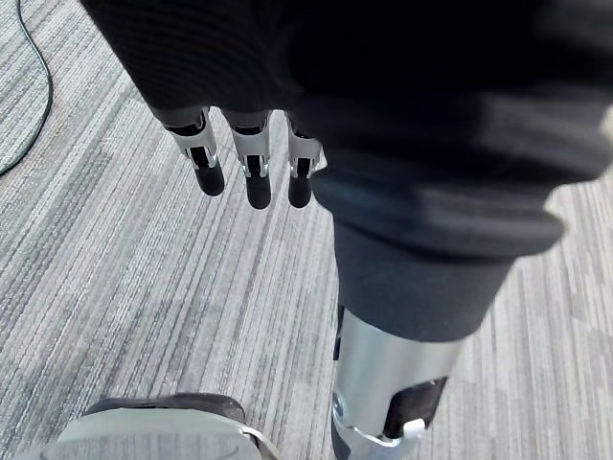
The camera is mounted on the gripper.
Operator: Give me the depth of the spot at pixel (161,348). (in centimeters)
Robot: 36.6 cm, roughly.
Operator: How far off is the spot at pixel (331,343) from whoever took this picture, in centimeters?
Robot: Looks like 46.3 cm.
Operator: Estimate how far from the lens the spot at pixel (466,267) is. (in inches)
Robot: Its depth is about 2.4 in.
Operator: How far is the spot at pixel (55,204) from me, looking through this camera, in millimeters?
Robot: Estimated at 372 mm.
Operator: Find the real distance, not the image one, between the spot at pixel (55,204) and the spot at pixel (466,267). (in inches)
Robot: It comes to 19.0 in.
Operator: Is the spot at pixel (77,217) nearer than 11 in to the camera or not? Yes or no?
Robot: no
